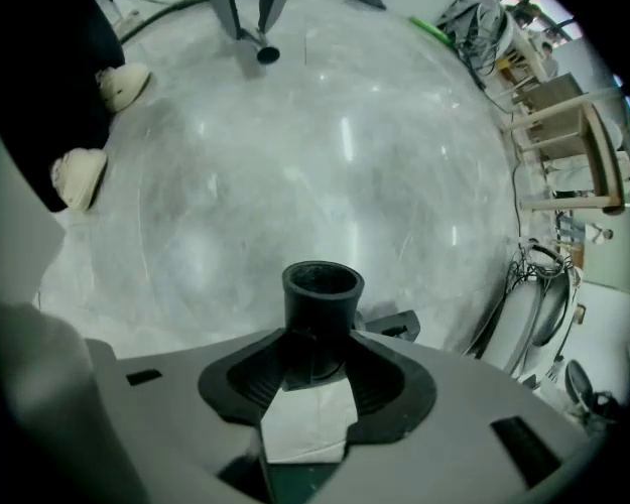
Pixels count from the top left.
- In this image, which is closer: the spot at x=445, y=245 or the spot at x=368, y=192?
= spot at x=368, y=192
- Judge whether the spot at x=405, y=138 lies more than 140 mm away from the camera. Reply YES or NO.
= YES
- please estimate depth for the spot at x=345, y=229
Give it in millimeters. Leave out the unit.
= 185
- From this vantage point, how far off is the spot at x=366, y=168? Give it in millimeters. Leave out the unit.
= 181
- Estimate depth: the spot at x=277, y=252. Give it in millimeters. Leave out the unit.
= 176
